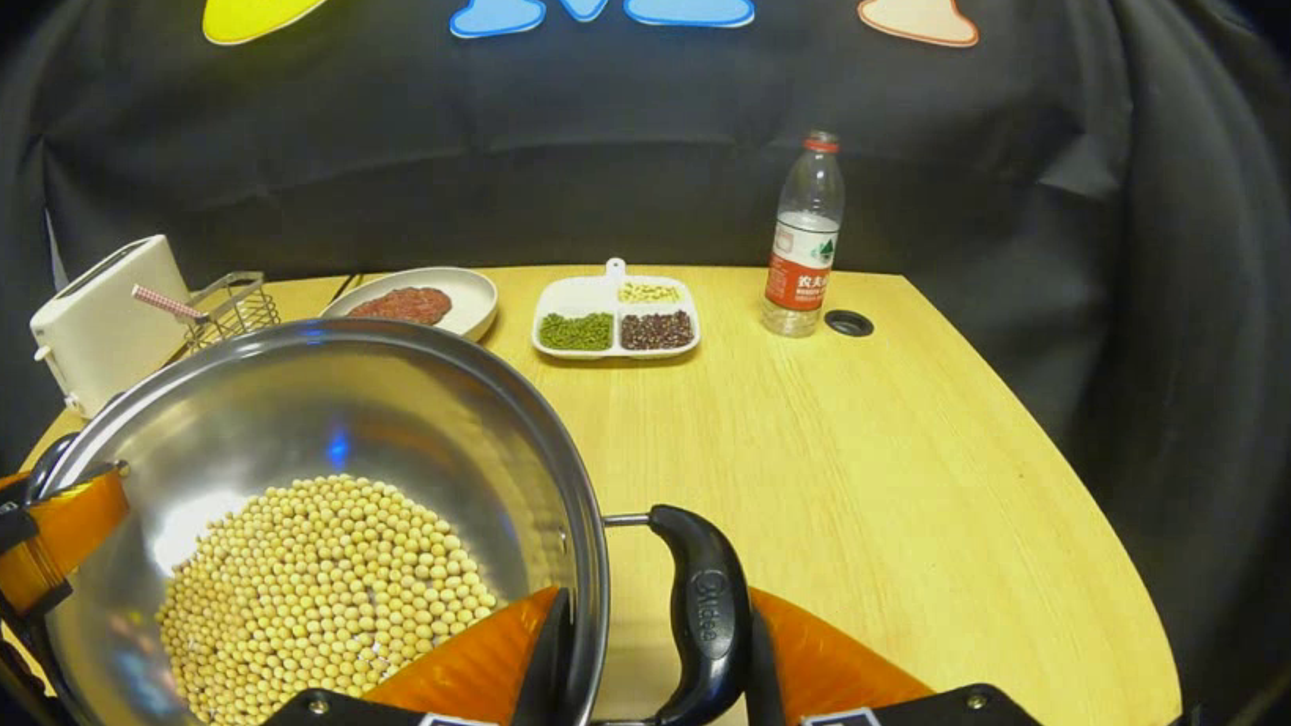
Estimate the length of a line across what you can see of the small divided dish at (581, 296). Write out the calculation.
Actual size ≈ 16.7 cm
Edges: (535, 311), (695, 307)
Size in pixels = √((695 − 535)² + (311 − 307)²) = 160 px
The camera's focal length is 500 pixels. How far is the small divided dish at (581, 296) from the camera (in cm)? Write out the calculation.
Depth = focal length × actual size / size in pixels = 500 × 16.7 / 160 = 52.2 cm
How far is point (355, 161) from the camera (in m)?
0.517
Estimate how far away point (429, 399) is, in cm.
20.8
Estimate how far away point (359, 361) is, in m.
0.215
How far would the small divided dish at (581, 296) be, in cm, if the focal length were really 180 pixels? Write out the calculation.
Depth = focal length × actual size / size in pixels = 180 × 16.7 / 160 = 18.8 cm
